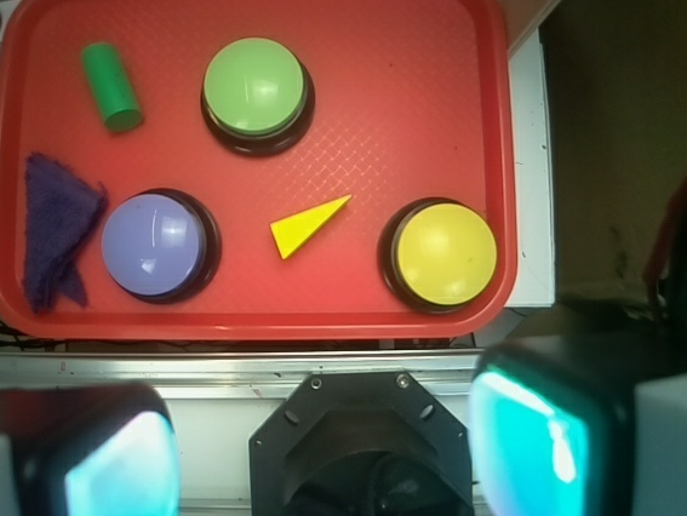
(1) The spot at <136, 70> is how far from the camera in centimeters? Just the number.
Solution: 29.2
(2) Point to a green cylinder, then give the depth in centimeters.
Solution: <110, 86>, 26.6 centimetres
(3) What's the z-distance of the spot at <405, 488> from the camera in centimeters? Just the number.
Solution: 20.1
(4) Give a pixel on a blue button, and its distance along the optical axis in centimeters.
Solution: <158, 244>, 25.1 centimetres
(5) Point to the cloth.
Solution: <56, 231>
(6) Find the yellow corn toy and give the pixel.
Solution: not in this picture
